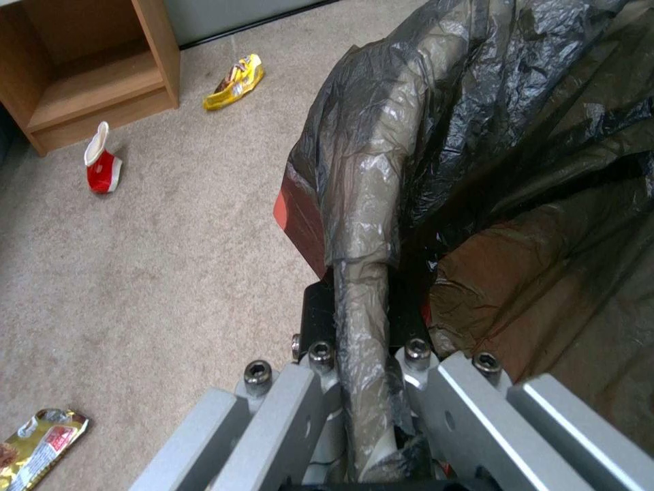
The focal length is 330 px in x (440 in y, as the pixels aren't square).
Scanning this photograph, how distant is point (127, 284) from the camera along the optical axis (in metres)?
0.620

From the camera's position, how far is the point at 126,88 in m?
0.868

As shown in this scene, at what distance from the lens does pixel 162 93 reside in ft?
2.916

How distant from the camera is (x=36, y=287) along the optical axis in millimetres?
643

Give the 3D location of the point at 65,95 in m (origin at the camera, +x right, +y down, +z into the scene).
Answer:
(-0.704, -0.311, 0.891)

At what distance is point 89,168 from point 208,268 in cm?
33.6

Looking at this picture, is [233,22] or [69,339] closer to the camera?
[69,339]

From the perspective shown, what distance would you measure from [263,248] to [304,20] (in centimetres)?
71.9

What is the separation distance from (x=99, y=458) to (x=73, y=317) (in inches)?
8.85

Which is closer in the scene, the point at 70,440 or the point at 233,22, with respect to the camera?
the point at 70,440

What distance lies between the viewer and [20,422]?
0.512 metres

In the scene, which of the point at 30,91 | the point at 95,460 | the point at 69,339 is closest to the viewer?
the point at 95,460

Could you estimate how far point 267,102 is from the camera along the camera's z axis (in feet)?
2.844

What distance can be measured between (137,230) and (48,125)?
41.3cm

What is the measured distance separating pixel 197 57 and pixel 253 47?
17.5 centimetres

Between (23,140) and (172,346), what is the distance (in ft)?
2.530

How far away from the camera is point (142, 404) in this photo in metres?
0.503

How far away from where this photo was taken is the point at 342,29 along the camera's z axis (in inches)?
40.04

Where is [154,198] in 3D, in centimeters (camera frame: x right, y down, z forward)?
(-37.9, -8.4, 73.3)

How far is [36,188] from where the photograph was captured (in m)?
0.801

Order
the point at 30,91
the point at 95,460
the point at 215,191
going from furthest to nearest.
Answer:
the point at 30,91
the point at 215,191
the point at 95,460

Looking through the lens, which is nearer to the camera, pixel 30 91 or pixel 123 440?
pixel 123 440

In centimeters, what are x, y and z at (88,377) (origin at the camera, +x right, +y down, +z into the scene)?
(-38.4, 15.6, 53.6)
